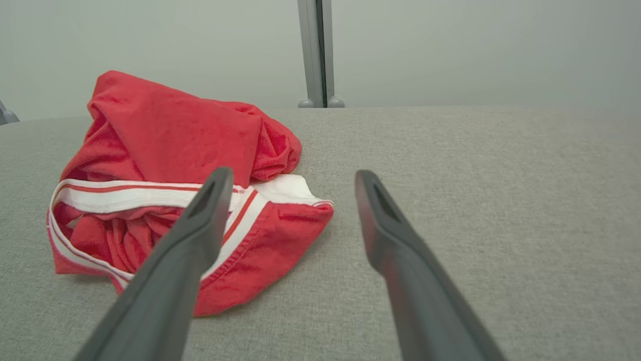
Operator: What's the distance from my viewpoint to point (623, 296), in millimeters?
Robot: 202 millimeters
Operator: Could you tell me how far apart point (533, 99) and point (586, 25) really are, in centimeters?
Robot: 15.4 centimeters
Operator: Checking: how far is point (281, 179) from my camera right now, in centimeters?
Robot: 29.2 centimeters
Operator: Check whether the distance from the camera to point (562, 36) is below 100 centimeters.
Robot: yes
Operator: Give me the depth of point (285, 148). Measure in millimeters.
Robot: 296 millimeters
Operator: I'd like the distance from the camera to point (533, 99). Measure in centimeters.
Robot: 66.2 centimeters
